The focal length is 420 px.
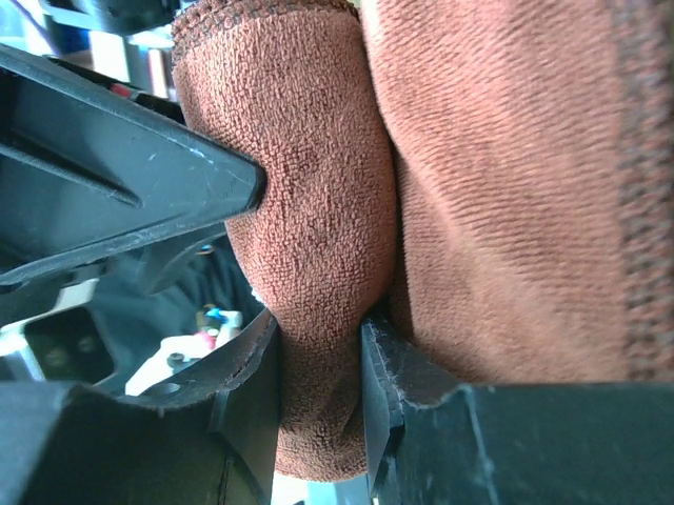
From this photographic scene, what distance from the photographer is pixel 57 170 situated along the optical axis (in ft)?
0.364

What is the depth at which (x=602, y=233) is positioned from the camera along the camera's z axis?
0.203 ft

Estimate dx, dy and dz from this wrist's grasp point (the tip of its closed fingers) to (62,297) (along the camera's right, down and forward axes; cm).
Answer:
(-13.3, 0.2, 5.7)

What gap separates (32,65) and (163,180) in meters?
0.042

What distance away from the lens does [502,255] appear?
8.1 cm

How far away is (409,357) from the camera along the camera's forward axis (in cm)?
9.1

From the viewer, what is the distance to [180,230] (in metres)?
0.115

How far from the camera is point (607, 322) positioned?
2.50 inches

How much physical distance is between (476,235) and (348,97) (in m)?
0.051

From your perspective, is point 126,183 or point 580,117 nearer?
point 580,117

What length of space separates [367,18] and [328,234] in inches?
2.38

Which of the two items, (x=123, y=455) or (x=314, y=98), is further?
(x=314, y=98)

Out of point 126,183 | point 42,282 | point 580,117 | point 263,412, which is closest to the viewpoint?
point 580,117

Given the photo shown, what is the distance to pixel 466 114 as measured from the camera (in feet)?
0.281

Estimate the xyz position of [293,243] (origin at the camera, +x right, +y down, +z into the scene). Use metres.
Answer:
(-0.012, -0.003, 0.109)

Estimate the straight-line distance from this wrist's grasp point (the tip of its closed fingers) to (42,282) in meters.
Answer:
0.129

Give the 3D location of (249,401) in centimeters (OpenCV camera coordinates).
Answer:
(-1.7, 2.7, 7.8)

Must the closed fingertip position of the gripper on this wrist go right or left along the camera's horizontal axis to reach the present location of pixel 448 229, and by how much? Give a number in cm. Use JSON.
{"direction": "right", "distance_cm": 3.1}

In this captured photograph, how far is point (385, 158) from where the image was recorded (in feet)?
0.379

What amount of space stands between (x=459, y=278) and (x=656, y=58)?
5.9 centimetres

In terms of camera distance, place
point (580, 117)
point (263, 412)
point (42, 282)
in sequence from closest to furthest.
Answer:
point (580, 117) → point (263, 412) → point (42, 282)

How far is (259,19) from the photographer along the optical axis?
101 mm

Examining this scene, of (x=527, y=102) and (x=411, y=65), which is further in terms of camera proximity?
(x=411, y=65)

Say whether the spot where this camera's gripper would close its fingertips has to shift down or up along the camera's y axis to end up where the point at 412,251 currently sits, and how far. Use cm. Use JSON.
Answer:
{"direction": "up", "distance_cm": 2.0}

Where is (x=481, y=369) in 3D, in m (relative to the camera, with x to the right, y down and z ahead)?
(0.034, 0.027, 0.098)

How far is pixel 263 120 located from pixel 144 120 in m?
0.031

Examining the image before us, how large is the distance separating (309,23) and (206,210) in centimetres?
5.5
